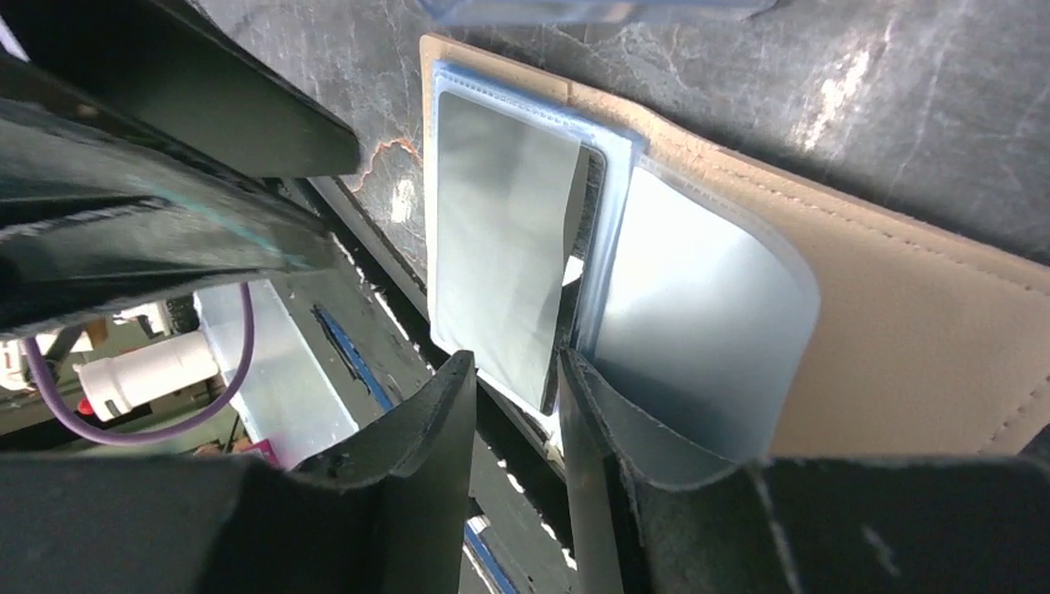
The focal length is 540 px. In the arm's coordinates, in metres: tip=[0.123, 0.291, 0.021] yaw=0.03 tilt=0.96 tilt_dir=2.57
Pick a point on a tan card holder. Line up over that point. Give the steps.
Tan card holder: at (924, 376)
Where the gripper would land: (535, 353)
Gap right in the picture ≈ 0.087 m
Gap up in the picture ≈ 0.029 m (measured parallel to the ground, though from here the point appears below the landing spot)
Picture right, in the arm's axes = (cos(yaw), sin(yaw)) = (cos(0.03), sin(0.03)) = (1.000, 0.030)
Picture up, in the arm's axes = (-sin(yaw), cos(yaw)) = (-0.030, 1.000)
Move = gap right × picture right + gap up × picture up = 0.087 × (1.000, 0.030) + 0.029 × (-0.030, 1.000) = (0.086, 0.032) m
Goal = tip + move = (0.123, 0.291) + (0.086, 0.032) = (0.209, 0.323) m
Length of the move = √(0.086² + 0.032²) = 0.092 m
Lined up to begin with (within 0.02 m)? 0.092 ≥ 0.02, so no
